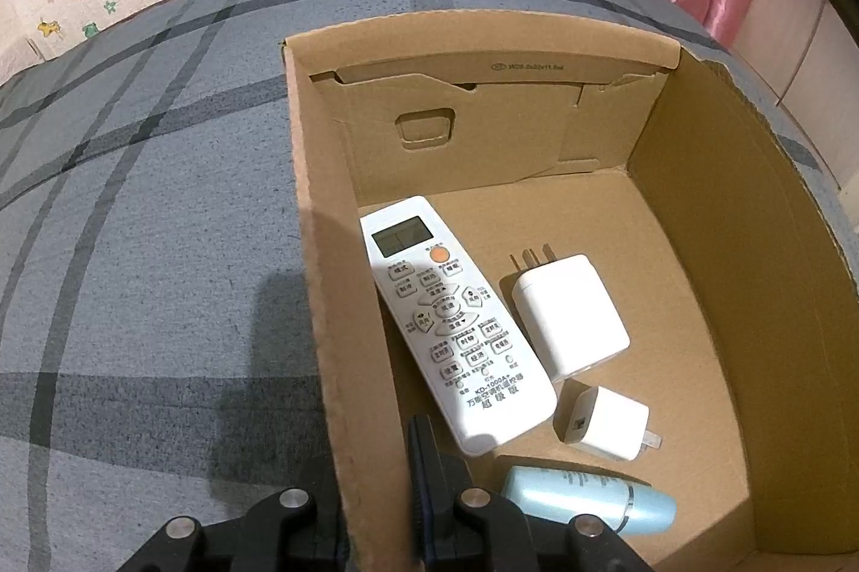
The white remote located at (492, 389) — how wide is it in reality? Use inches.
1.8in
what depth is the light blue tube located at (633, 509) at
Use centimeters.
11.7cm
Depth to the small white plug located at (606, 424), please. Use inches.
5.1in
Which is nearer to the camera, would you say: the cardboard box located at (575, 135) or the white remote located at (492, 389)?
the white remote
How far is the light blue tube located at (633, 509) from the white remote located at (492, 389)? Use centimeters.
8.5cm
